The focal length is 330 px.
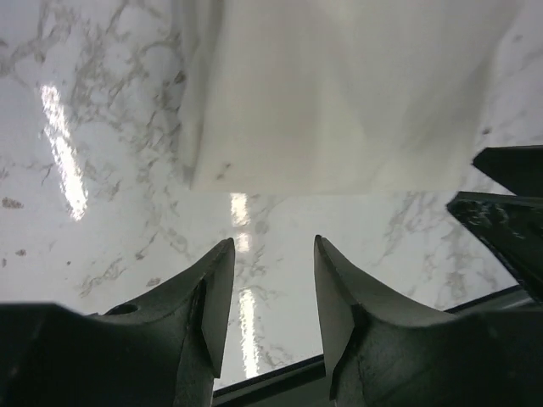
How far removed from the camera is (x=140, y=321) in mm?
59

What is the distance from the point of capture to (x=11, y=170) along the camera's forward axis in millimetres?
193

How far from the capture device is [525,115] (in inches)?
13.49

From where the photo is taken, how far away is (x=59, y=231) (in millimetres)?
215

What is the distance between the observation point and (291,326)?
32.8 cm

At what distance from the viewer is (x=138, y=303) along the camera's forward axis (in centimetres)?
7.9

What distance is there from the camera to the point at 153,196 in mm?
230

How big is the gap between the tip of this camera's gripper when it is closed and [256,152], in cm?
9.7

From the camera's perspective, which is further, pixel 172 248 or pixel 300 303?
pixel 300 303

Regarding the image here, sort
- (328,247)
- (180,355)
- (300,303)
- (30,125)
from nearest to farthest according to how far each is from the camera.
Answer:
(180,355) < (328,247) < (30,125) < (300,303)

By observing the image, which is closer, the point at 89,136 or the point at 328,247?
the point at 328,247

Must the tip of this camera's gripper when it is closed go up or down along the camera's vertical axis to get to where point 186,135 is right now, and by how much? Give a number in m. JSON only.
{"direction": "up", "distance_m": 0.065}

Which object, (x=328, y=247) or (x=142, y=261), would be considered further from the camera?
(x=142, y=261)

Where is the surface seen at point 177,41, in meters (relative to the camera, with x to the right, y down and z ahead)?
(-0.060, -0.099, 0.200)

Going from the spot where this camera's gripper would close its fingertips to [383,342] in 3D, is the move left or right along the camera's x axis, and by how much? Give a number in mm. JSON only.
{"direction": "right", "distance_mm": 19}

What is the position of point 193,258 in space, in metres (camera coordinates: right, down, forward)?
(-0.064, 0.041, 0.259)

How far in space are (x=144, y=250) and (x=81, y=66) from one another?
0.411 feet

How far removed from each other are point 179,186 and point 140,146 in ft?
0.122

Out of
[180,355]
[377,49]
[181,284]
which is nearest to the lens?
[180,355]

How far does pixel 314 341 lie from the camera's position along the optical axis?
13.74 inches

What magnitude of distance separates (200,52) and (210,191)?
3.66 inches

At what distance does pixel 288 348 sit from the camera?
0.338 metres

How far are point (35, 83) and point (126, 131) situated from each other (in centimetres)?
5.2

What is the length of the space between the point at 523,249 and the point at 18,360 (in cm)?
18.9

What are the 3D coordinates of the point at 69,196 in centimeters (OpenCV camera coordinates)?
(-13.1, -0.6, 20.9)

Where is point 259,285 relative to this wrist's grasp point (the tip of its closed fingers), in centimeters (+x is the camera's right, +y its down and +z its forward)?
(-1.3, 5.2, 14.4)
